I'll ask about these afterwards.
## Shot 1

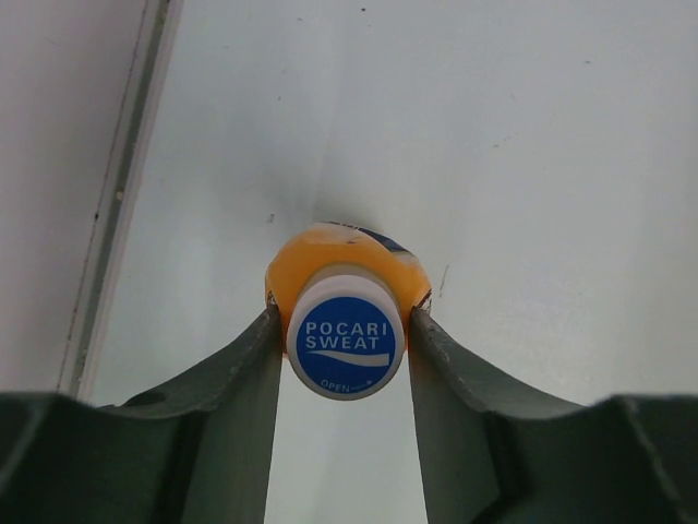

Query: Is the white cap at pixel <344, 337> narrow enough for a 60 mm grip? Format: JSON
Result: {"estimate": true}
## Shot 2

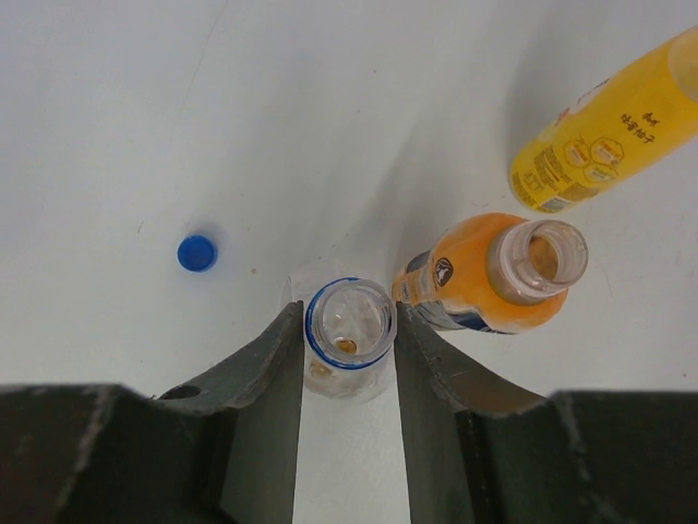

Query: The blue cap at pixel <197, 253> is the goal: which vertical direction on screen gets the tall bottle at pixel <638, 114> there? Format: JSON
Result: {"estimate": "down"}
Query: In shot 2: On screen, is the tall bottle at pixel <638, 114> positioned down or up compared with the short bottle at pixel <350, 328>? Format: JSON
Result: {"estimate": "up"}
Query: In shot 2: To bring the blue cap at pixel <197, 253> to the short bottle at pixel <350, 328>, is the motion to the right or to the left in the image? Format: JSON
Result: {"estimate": "right"}
